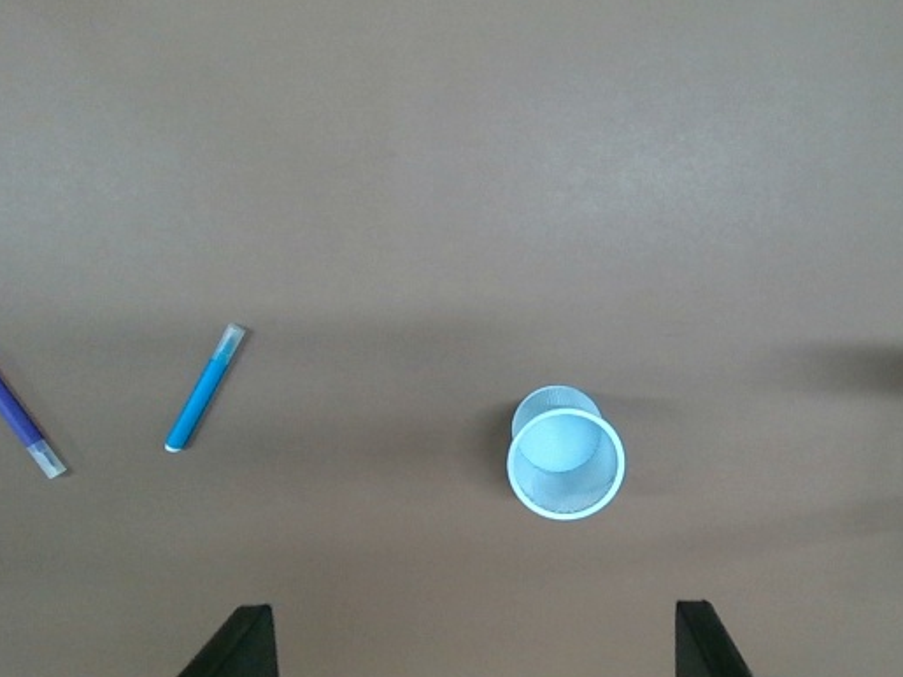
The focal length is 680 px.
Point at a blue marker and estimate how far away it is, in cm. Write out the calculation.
Location: (211, 377)
Edges: (170, 452), (238, 327)
Size in the image = sqrt((238 - 170)^2 + (452 - 327)^2) = 142 px
Physical size ≈ 13.1 cm
Distance = focal length * physical size / size in the image = 680 * 13.1 / 142 = 62.7 cm
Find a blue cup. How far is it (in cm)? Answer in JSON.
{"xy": [565, 465], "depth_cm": 61.4}
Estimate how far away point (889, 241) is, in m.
0.58
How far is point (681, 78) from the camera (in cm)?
55.6
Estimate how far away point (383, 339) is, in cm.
60.2
